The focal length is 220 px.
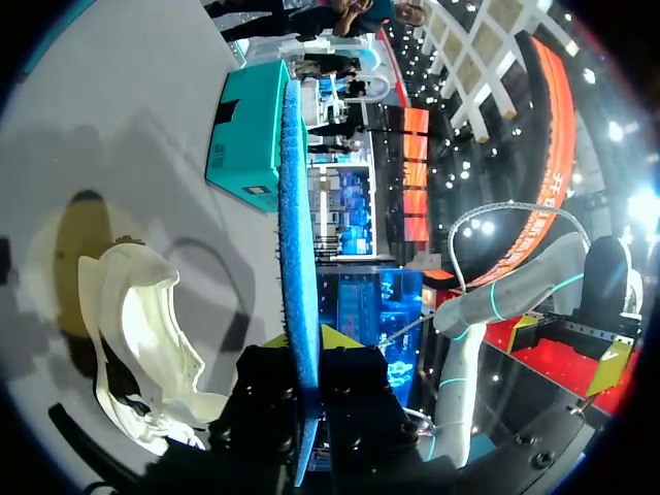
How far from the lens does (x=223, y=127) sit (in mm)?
366

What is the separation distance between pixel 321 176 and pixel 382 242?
8.712 feet

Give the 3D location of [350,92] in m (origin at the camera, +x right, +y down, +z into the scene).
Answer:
(0.745, -3.994, 4.623)

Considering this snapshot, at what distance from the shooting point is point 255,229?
2.088ft

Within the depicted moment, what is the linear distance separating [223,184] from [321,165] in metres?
6.233

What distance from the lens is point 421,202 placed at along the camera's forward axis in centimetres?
604.6

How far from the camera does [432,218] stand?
5.990 meters

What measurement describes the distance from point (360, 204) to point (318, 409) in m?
6.426

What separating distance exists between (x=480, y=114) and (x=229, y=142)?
6.452 meters

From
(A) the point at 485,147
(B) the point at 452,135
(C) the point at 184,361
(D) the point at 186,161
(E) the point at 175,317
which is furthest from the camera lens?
(B) the point at 452,135

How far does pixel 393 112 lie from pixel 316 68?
304.7cm

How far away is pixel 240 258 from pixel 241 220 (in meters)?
0.100

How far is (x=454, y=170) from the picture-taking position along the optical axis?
209.45 inches

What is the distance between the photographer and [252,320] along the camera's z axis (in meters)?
0.586

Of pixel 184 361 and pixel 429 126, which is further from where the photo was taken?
pixel 429 126

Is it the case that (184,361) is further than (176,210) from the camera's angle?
No

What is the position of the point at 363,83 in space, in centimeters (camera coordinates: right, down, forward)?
(106.9, -414.1, 434.3)

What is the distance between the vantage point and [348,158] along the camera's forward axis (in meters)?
6.186

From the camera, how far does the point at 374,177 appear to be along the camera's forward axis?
6.154m

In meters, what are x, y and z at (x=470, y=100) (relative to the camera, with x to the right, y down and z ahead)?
(4.026, -3.923, 3.846)

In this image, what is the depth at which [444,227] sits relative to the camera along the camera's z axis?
579.2cm

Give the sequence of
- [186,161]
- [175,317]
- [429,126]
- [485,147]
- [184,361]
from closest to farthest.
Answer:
[184,361] < [175,317] < [186,161] < [485,147] < [429,126]

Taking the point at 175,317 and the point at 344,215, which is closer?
the point at 175,317
